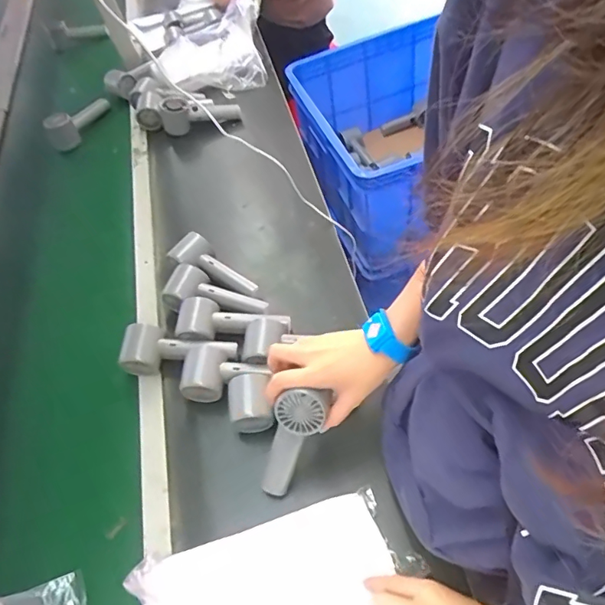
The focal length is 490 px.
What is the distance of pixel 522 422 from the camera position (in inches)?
11.41

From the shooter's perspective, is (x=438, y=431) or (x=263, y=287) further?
(x=263, y=287)

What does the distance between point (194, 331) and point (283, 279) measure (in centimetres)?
16.4

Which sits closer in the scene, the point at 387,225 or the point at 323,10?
the point at 387,225

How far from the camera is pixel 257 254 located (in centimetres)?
78.6

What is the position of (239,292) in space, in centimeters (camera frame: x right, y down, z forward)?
(-9.2, -1.4, 71.0)

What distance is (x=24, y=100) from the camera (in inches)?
44.61

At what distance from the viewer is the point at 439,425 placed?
37.5 centimetres

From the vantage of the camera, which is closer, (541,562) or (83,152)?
(541,562)

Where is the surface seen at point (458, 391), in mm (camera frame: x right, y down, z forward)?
(104, 59, 324)

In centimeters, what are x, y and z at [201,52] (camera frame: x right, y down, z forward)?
(-22.2, -54.8, 106.5)

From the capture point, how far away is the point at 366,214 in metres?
1.04

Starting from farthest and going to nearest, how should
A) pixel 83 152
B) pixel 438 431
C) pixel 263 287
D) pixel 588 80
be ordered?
pixel 83 152 > pixel 263 287 > pixel 438 431 > pixel 588 80

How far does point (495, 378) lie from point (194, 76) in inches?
38.15

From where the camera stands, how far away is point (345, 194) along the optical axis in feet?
3.77

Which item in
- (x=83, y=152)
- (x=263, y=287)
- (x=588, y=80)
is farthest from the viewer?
(x=83, y=152)

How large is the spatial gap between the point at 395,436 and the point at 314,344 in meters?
0.12

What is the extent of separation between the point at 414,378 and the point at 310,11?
1246 millimetres

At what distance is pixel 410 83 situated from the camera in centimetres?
131.5

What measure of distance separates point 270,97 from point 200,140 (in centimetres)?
21.0

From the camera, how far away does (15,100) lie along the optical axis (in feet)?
3.65

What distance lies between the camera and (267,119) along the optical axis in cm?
106.5

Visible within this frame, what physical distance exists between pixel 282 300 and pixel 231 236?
6.48 inches
